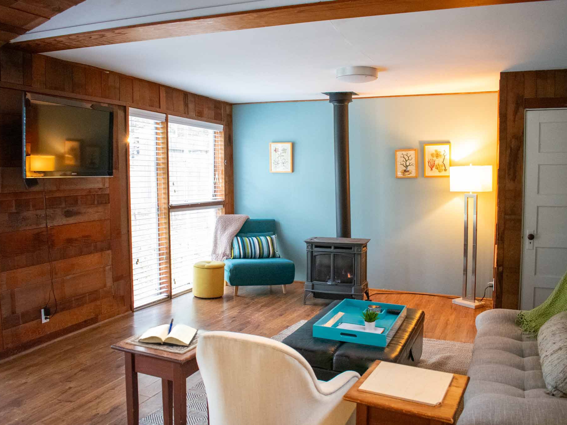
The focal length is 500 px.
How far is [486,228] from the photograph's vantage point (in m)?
5.50

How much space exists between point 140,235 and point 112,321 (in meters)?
0.90

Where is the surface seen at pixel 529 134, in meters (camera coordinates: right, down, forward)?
(2.23, -0.71, 4.51)

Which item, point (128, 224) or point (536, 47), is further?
point (128, 224)

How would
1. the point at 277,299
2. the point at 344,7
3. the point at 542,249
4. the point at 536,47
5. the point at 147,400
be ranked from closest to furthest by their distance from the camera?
the point at 344,7 < the point at 147,400 < the point at 536,47 < the point at 542,249 < the point at 277,299

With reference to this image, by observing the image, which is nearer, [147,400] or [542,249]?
[147,400]

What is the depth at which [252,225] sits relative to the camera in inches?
241

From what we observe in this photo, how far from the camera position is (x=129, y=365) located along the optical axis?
7.94 feet

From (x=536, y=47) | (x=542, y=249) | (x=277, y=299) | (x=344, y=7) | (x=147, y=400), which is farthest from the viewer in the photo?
(x=277, y=299)

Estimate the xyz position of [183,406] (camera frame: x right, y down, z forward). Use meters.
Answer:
(-0.46, 0.90, 2.30)

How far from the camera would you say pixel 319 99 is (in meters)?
6.11

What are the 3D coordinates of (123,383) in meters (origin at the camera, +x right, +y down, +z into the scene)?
(-1.05, 1.13, 3.27)

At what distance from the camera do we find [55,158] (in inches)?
149

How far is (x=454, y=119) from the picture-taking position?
556 centimetres

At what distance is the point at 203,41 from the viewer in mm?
3428

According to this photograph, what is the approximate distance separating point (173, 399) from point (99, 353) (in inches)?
65.6

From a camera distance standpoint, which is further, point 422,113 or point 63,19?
point 422,113

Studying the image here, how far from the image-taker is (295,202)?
6376 millimetres

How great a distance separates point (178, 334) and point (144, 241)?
281cm

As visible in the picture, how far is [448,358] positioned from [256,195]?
352 cm

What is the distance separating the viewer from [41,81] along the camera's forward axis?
12.7 feet

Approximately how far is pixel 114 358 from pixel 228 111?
147 inches

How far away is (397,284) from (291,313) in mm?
1636
